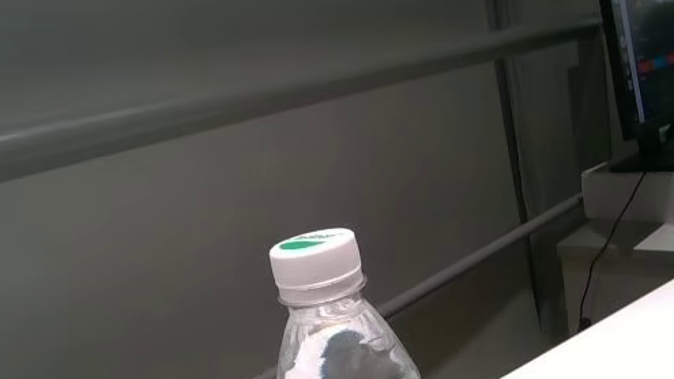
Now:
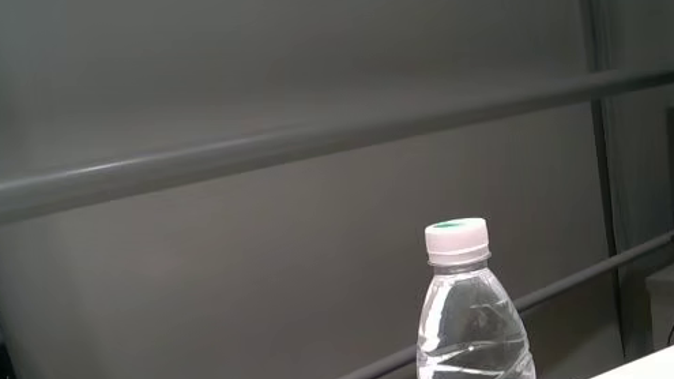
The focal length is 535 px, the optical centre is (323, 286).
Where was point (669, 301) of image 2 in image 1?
[580, 266]
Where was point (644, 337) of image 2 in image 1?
[558, 302]
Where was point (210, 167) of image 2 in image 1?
[50, 155]
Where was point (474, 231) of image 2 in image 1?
[339, 250]
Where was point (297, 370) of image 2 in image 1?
[198, 375]
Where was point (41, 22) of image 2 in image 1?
out of view
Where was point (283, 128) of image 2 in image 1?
[144, 103]
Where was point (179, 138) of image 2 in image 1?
[22, 119]
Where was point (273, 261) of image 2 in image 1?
[157, 257]
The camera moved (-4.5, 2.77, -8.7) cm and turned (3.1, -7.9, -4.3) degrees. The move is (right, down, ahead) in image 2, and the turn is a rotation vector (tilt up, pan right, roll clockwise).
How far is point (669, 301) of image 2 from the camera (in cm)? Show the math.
Same point in image 1: (580, 266)
Lens distortion: small
Without the rotation = (580, 266) rotated by (-3.1, 7.9, 4.3) degrees = (678, 318)
Disparity in y = 318 - 301 = 17 px
Pixels from centre = 318 - 286 = 32 px
Depth = (focal length * move down - pixels from centre * move ahead) / disparity = (535 * 2.77 - 32 * (-8.7)) / 17 = (1481.95 - (-278.4)) / 17 = 1760.35 / 17 = 103.5 cm
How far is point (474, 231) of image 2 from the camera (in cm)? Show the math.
Same point in image 1: (339, 250)
Lens distortion: small
Without the rotation = (339, 250) rotated by (-3.1, 7.9, 4.3) degrees = (415, 283)
Disparity in x = 415 - 474 = -59 px
Pixels from centre = 415 - 323 = 92 px
Depth = (focal length * move right - pixels from centre * move ahead) / disparity = (535 * (-4.5) - 92 * (-8.7)) / (-59) = (-2407.5 - (-800.4)) / (-59) = -1607.1 / (-59) = 27.2 cm
